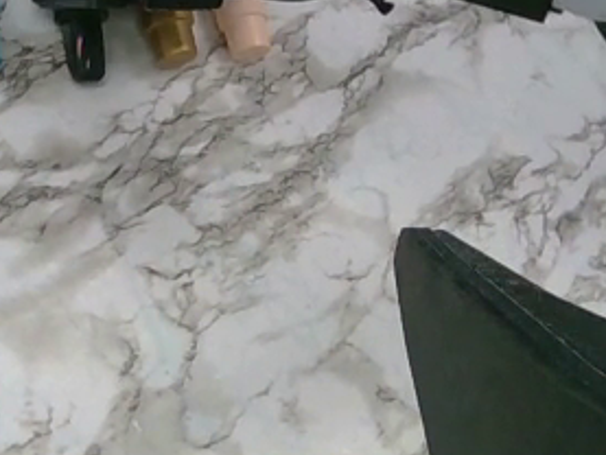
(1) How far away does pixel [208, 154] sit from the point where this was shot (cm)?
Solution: 50.2cm
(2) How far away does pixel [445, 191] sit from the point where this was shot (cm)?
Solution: 57.1cm
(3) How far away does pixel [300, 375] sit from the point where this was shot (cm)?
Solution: 49.3cm
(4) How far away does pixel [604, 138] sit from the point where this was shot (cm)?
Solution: 64.6cm
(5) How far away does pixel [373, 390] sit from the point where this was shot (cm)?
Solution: 51.0cm
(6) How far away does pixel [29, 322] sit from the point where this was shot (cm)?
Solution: 43.2cm
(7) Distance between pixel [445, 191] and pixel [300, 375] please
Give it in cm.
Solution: 16.1cm
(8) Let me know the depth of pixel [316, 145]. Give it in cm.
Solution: 53.6cm
